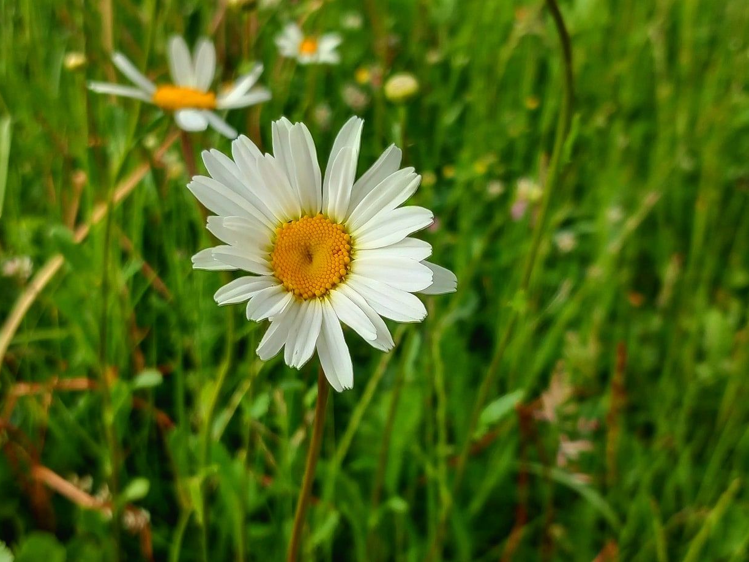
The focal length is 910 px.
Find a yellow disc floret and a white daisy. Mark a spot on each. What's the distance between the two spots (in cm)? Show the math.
Yellow disc floret: pixel (311, 255), depth: about 16.1 cm
White daisy: pixel (318, 243), depth: about 16.0 cm
Offset in the image plane: about 0.2 cm
Depth offset = 16.1 - 16.0 = 0.1 cm
Straight-line distance = sqrt(offset in the image plane^2 + depth offset^2) = sqrt(0.2^2 + 0.1^2) = 0.2 cm
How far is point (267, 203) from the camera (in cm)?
15.6
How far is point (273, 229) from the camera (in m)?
0.160
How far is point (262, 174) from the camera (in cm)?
15.2
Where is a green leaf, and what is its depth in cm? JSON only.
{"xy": [0, 168], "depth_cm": 27.1}
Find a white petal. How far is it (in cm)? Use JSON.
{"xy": [336, 152], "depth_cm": 15.7}
